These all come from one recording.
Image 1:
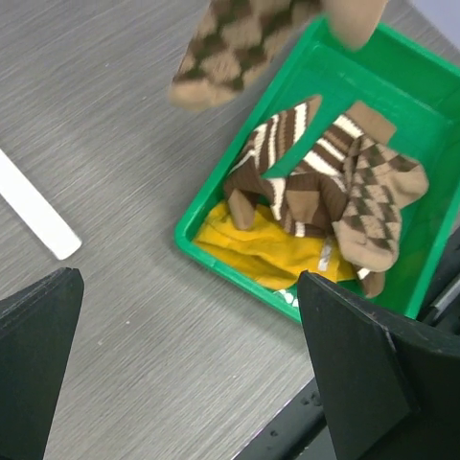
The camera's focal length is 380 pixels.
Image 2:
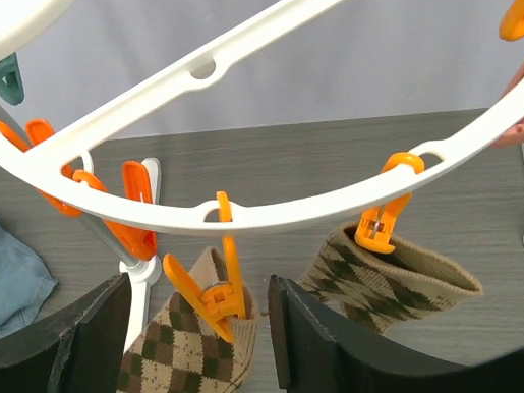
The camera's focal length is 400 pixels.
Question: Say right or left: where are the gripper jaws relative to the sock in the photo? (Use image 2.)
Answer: Right.

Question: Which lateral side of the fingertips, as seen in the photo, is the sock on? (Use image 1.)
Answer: Right.

